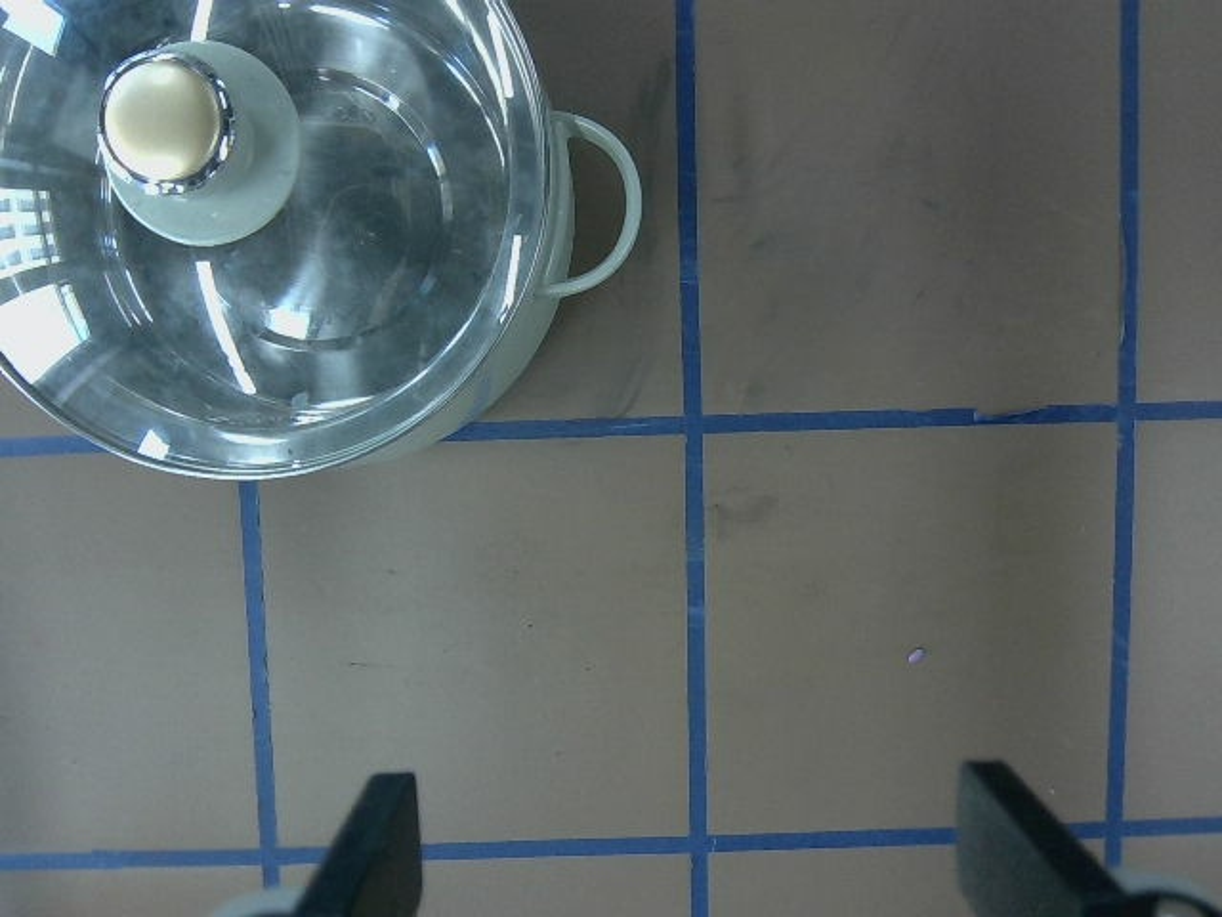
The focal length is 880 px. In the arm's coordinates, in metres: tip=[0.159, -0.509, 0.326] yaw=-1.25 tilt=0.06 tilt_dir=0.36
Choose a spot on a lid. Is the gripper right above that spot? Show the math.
Lid: pixel (252, 285)
Going straight down, the gripper lands at: (641, 545)
Offset right in the picture ≈ -0.171 m
Offset up in the picture ≈ 0.129 m
Picture right, in the arm's axes = (cos(yaw), sin(yaw)) = (cos(-1.25), sin(-1.25)) = (0.315, -0.949)
Picture up, in the arm's axes = (-sin(yaw), cos(yaw)) = (0.949, 0.315)
Move = offset right * picture right + offset up * picture up = -0.171 * (0.315, -0.949) + 0.129 * (0.949, 0.315) = (0.069, 0.203) m
Goal = tip + move = (0.159, -0.509) + (0.069, 0.203) = (0.228, -0.306) m
Distance to move = sqrt(0.069^2 + 0.203^2) = 0.214 m
Lined up (within 0.02 m)? 0.214 >= 0.02, so no
